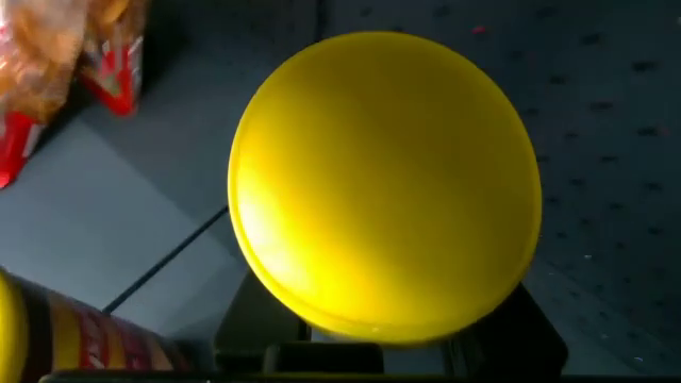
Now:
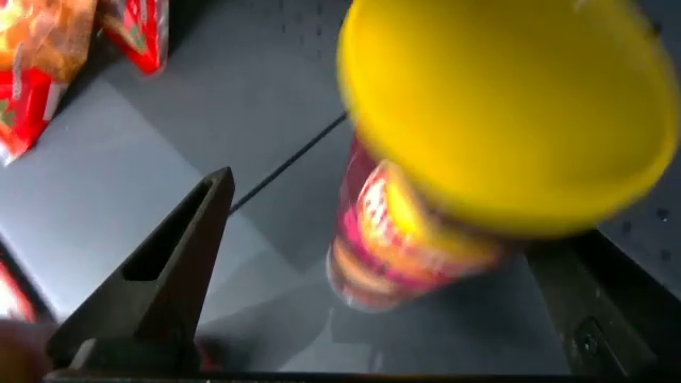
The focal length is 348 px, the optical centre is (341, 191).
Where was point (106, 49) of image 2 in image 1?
[84, 94]
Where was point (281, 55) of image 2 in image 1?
[242, 97]
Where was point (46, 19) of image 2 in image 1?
[31, 71]
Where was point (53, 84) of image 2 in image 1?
[34, 125]
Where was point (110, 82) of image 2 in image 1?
[86, 122]
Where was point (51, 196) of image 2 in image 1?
[29, 225]
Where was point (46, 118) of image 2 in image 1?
[25, 155]
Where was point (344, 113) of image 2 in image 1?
hidden
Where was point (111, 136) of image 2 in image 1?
[86, 170]
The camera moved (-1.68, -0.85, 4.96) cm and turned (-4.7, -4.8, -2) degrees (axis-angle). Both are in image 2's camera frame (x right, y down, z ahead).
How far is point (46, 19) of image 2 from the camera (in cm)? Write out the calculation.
In image 1: (31, 71)
Lens distortion: small
Corrected for the turn = (31, 71) rotated by (4.7, 4.8, 2) degrees = (76, 37)
Disparity in x = 76 - 46 = 30 px
Pixels from centre = 76 - 341 = -265 px
Depth = (focal length * move right - pixels from centre * move ahead) / disparity = (348 * (-1.68) - (-265) * 4.96) / 30 = (-584.64 - (-1314.4)) / 30 = 729.76 / 30 = 24.3 cm
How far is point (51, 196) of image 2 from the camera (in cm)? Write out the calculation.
In image 1: (29, 225)
Lens distortion: small
Corrected for the turn = (29, 225) rotated by (4.7, 4.8, 2) degrees = (78, 185)
Disparity in x = 78 - 51 = 27 px
Pixels from centre = 78 - 341 = -263 px
Depth = (focal length * move right - pixels from centre * move ahead) / disparity = (348 * (-1.68) - (-263) * 4.96) / 27 = (-584.64 - (-1304.48)) / 27 = 719.84 / 27 = 26.7 cm
